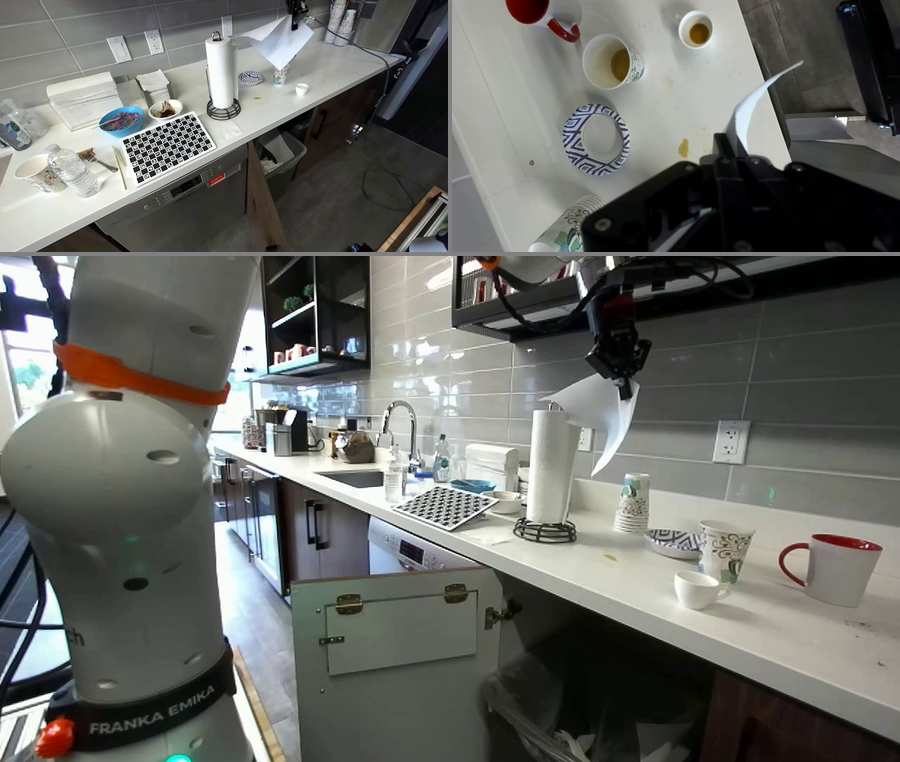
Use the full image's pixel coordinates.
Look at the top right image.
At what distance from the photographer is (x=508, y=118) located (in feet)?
1.99

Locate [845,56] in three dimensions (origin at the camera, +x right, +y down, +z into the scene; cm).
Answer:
(77.2, -32.3, 118.4)

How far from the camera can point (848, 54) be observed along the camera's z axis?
1.18 meters

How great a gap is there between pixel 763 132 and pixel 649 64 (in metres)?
0.26

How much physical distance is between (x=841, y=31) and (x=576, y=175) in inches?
49.44

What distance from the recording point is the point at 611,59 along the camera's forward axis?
49.6 centimetres

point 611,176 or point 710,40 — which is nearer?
point 710,40

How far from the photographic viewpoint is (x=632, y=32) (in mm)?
511

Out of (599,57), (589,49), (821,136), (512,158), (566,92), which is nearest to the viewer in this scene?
(589,49)

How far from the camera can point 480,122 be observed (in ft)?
1.84

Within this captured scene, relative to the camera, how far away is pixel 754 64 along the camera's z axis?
47.5 cm

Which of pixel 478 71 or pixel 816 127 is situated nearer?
pixel 478 71

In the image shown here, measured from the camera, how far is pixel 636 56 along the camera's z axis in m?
0.45

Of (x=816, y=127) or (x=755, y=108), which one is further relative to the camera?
(x=816, y=127)

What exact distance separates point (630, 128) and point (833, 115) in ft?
3.38

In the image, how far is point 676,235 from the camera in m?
0.11

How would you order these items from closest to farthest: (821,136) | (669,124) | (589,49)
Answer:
(589,49) → (669,124) → (821,136)

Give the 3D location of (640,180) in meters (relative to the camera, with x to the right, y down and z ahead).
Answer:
(-0.082, 0.116, 0.563)

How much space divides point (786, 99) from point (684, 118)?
3.076ft

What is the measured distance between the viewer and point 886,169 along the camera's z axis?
0.77 m

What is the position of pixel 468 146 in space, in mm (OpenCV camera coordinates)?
(-427, 40, 526)

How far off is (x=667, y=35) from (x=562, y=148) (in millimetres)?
347

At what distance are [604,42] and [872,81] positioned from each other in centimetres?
118.6
